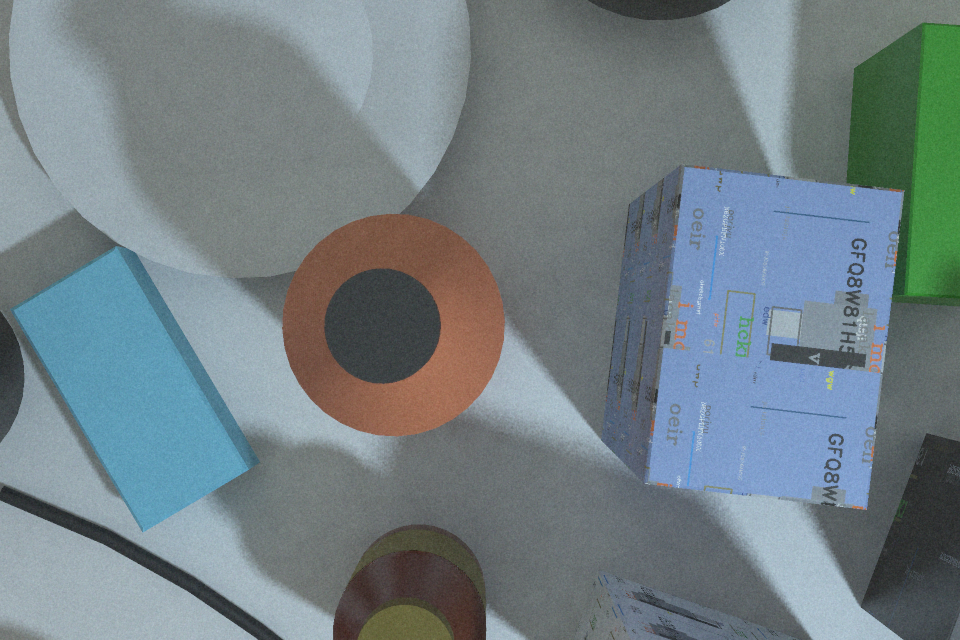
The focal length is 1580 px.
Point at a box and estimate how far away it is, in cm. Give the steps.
Location: (753, 334)
Endpoints: (731, 493), (769, 174)
Span in pixels = sqrt((769 - 731)^2 + (493 - 174)^2) = 321 px
Actual span: about 8.8 cm
Depth = focal length * actual span / span in pixels = 1580 * 8.8 / 321 = 43.3 cm
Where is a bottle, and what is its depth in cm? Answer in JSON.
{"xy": [393, 325], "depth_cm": 41.1}
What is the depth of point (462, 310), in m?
0.444
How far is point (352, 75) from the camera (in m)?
0.586
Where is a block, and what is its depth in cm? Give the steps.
Location: (135, 386)
Endpoints: (68, 274), (201, 497)
Span in pixels = sqrt((201 - 68)^2 + (497 - 274)^2) = 260 px
Actual span: about 9.2 cm
Depth = focal length * actual span / span in pixels = 1580 * 9.2 / 260 = 55.9 cm
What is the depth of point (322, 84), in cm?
58.6
